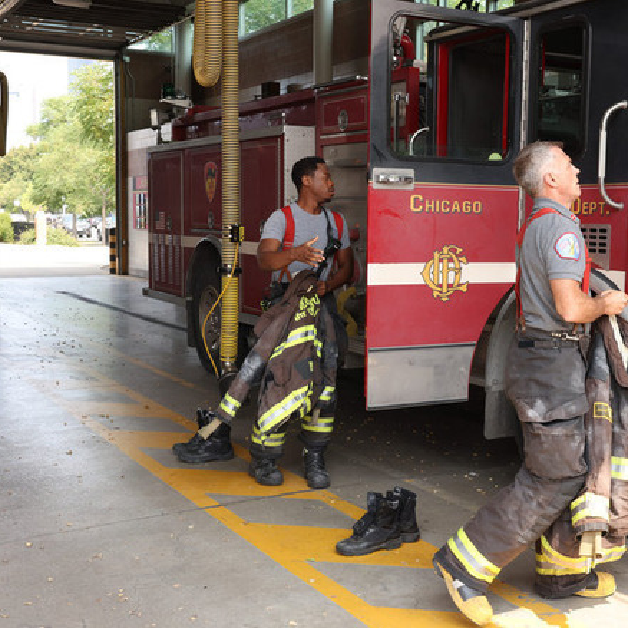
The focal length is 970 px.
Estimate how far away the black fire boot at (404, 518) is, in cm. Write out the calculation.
Opposite edges: (403, 487), (412, 543)
Actual span ≈ 27.1 cm
Apparent span = √((412 - 403)² + (543 - 487)²) = 57 px
Distance from the camera = focal length · actual span / apparent span = 970 · 27.1 / 57 = 461.2 cm
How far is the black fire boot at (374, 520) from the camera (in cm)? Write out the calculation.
Opposite edges: (336, 543), (402, 543)
Actual span ≈ 31.4 cm
Apparent span = 402 - 336 = 66 px
Distance from the camera = focal length · actual span / apparent span = 970 · 31.4 / 66 = 461.5 cm
